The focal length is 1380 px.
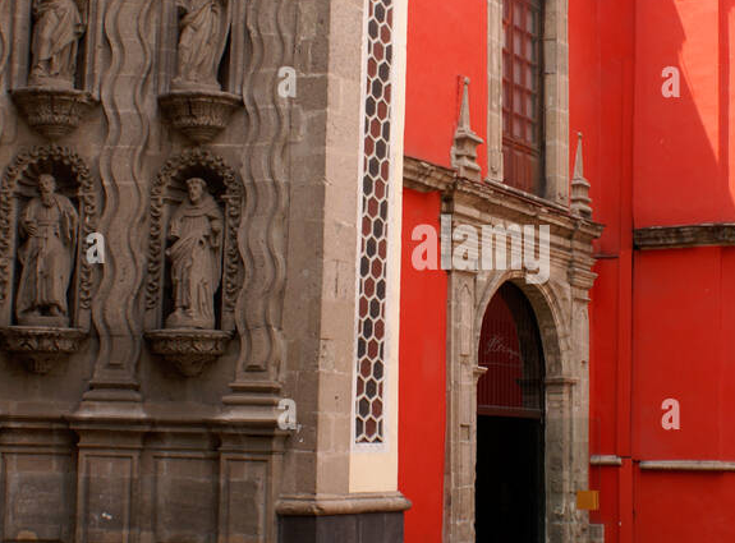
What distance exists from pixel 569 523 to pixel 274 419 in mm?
5970

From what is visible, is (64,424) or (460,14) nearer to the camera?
(64,424)

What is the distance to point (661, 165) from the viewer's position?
15.8 m

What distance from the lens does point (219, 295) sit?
10.3 m

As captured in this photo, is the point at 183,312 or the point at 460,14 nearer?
the point at 183,312

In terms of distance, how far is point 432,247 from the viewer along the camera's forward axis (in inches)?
499

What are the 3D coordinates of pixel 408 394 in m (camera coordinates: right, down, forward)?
(0.37, 1.09, 12.24)

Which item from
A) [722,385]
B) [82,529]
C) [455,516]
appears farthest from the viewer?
[722,385]

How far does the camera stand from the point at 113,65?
34.9 ft

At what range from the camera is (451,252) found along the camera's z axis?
1292 centimetres

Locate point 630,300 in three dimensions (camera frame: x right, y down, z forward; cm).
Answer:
(303, 34, 1571)

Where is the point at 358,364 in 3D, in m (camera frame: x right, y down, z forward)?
(-0.06, 0.71, 10.49)

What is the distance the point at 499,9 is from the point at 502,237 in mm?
2317

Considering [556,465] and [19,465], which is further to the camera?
[556,465]

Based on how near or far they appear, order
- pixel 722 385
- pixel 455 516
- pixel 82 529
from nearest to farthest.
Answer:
pixel 82 529, pixel 455 516, pixel 722 385

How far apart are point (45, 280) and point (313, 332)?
199 centimetres

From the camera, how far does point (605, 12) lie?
16149 mm

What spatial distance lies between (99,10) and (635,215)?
7.39 m

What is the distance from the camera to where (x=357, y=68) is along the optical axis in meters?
10.6

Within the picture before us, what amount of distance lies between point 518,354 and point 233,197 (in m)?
5.34

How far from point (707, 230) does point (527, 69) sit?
106 inches

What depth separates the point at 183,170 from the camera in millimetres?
10460

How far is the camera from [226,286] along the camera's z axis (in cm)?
1029
